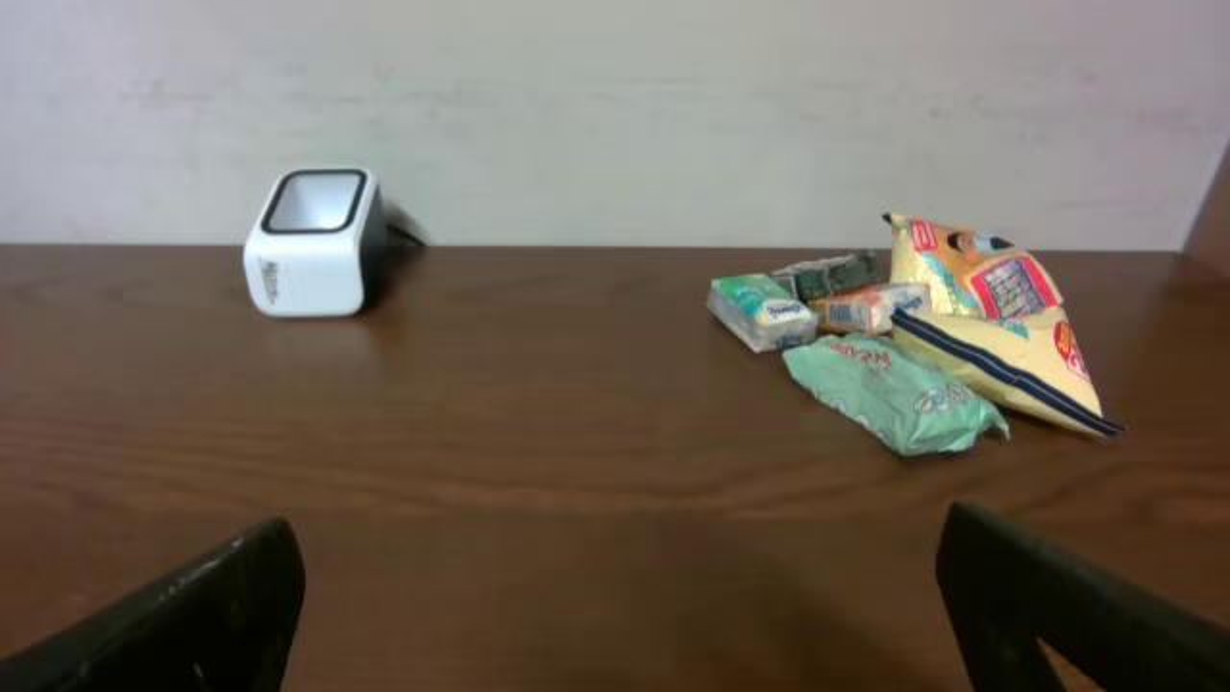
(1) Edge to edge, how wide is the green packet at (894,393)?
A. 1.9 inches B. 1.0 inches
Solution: A. 1.9 inches
